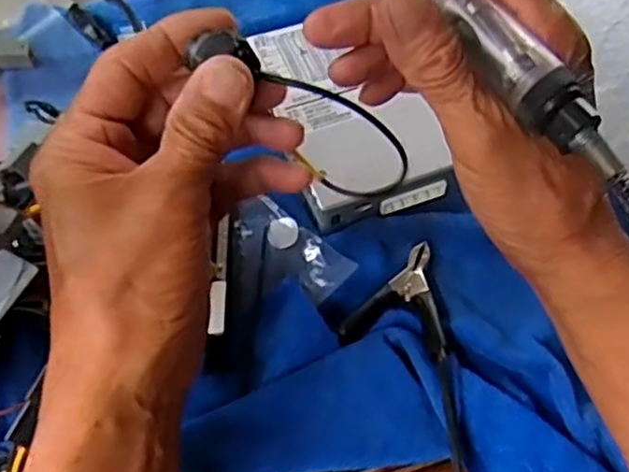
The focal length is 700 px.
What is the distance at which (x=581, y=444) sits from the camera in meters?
0.32

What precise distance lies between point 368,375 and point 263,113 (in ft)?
0.45

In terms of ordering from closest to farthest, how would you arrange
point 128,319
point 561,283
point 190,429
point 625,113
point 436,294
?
point 128,319, point 561,283, point 190,429, point 436,294, point 625,113

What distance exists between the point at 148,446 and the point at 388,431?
12.1cm

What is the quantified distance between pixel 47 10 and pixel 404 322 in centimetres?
30.9

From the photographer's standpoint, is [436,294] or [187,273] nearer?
[187,273]

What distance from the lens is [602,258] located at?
0.869ft

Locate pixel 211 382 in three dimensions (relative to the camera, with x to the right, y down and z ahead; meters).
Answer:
(-0.049, 0.073, 0.347)

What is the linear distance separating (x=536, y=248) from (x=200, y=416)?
0.568ft

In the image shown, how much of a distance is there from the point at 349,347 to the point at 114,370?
0.14 meters

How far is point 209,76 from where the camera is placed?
0.887 ft

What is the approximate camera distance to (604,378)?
286 mm

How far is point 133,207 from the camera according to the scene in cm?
26.1

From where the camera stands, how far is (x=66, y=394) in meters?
0.25

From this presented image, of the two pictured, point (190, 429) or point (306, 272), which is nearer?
point (190, 429)

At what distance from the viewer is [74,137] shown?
10.77 inches

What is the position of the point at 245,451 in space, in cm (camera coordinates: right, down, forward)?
(-3.1, 10.1, 32.6)

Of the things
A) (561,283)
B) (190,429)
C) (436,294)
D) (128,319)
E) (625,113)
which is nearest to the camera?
(128,319)

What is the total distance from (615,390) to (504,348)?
7.5 cm

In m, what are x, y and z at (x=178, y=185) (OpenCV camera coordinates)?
(-0.048, -0.018, 0.263)

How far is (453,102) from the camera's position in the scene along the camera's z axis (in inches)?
10.14

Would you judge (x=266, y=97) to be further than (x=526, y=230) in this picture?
Yes

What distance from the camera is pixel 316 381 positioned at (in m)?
0.34
